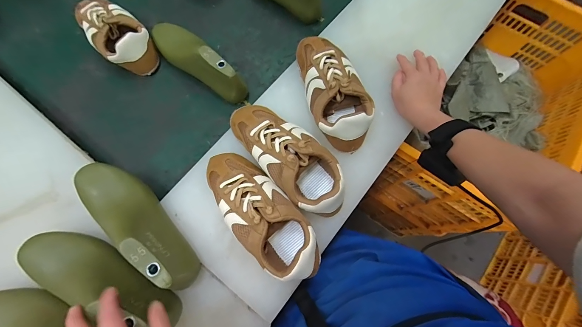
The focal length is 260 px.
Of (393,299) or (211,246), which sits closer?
(393,299)

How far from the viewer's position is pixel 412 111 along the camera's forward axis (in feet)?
1.41

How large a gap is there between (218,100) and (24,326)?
415 millimetres

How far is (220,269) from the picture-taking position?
0.39 m

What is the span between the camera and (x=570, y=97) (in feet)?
2.27

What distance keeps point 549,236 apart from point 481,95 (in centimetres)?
61.6

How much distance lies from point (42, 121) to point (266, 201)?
1.416 feet

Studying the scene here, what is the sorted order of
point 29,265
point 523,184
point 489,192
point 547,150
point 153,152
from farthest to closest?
point 547,150
point 153,152
point 29,265
point 489,192
point 523,184

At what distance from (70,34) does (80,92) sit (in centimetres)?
14.9

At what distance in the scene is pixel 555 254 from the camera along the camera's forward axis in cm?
24.2

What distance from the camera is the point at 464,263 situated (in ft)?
3.81

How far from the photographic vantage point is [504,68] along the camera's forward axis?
31.75 inches

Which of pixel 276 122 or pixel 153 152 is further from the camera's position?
pixel 153 152

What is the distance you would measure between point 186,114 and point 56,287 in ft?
1.05

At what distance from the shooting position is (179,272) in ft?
1.10

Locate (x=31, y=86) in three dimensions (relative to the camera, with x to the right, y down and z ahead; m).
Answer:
(-0.504, -0.149, 0.513)

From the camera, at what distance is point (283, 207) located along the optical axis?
35.3 cm

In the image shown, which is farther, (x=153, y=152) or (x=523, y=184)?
(x=153, y=152)

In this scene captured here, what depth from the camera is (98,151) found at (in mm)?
484

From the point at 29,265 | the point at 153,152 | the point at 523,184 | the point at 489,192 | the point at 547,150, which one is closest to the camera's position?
the point at 523,184

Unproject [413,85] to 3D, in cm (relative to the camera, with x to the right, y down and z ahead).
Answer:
(19.8, -12.5, 42.8)

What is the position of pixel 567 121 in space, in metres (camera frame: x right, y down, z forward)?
(0.704, -0.108, 0.673)

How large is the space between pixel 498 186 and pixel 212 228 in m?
0.38
